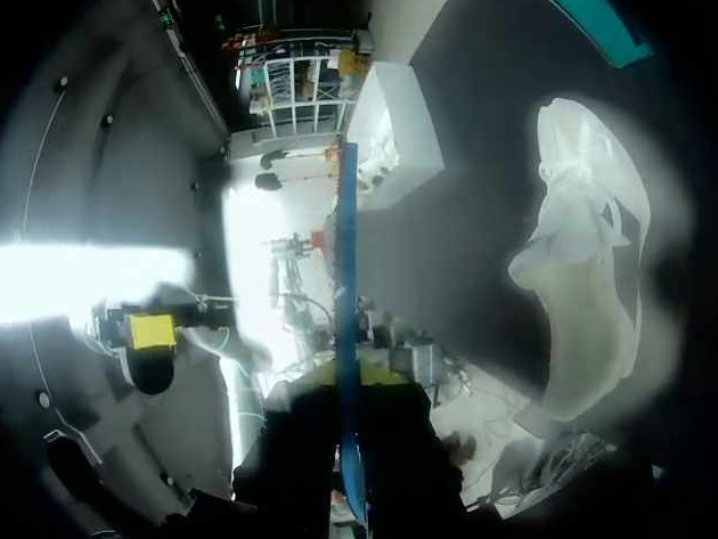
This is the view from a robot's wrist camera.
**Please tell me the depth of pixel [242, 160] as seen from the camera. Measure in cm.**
442.7 cm

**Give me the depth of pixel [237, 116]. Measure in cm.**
425.1 cm

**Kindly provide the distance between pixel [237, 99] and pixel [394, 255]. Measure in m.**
5.683 m

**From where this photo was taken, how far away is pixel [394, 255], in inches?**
31.0 in

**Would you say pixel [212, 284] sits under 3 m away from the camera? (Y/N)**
N

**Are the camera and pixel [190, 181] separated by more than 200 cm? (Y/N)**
Y

